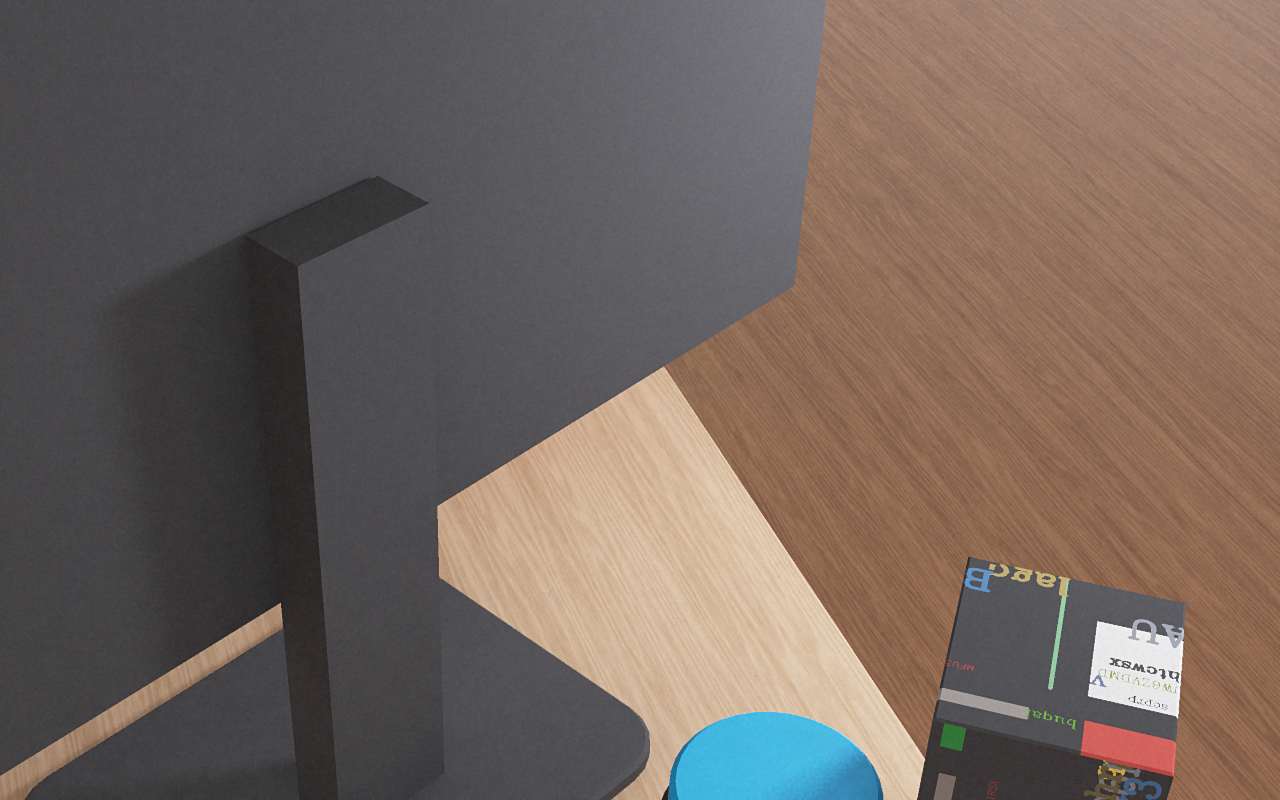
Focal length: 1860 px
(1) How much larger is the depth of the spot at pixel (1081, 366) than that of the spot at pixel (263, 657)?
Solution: 1755 mm.
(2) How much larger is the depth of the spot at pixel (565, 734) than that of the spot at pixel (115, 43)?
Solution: 268 mm.
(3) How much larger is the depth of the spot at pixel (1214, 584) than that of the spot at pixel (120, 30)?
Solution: 1696 mm.
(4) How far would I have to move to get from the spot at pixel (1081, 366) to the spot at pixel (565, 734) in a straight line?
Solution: 1905 mm.
